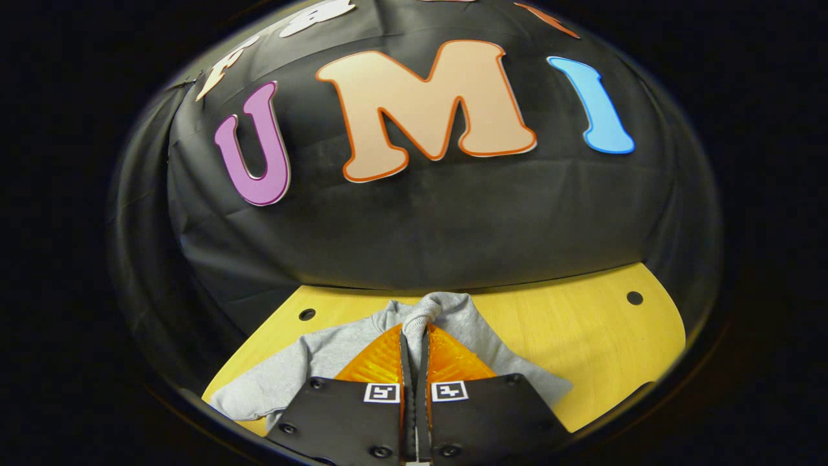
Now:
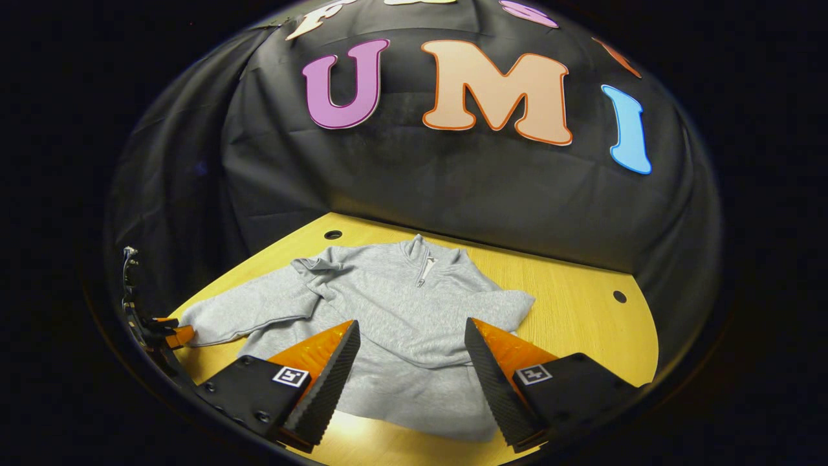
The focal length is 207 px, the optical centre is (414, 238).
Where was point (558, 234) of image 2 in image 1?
[550, 257]
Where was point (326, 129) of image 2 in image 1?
[257, 206]
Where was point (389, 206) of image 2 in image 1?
[352, 274]
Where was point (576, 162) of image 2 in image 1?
[549, 167]
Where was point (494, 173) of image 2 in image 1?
[452, 212]
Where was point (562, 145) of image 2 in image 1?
[526, 151]
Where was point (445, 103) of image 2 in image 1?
[363, 144]
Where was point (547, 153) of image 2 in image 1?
[510, 167]
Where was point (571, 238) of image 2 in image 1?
[567, 256]
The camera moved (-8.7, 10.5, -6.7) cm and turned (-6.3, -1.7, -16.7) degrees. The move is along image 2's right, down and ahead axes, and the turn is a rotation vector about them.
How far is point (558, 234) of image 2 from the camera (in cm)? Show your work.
Same point in image 1: (550, 257)
Lens distortion: too large to triangulate
Depth ≈ 45.4 cm
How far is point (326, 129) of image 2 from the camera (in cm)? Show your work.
Same point in image 1: (257, 206)
Lens distortion: too large to triangulate
Depth ≈ 47.3 cm
